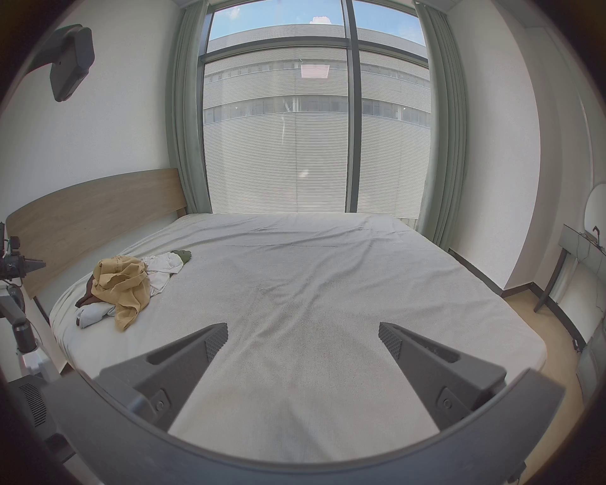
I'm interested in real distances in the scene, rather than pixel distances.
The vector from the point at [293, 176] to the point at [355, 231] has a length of 0.81 m.
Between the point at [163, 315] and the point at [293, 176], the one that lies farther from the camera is the point at [293, 176].
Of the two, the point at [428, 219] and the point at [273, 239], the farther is the point at [428, 219].
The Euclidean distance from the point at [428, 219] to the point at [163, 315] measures 1.86 m.
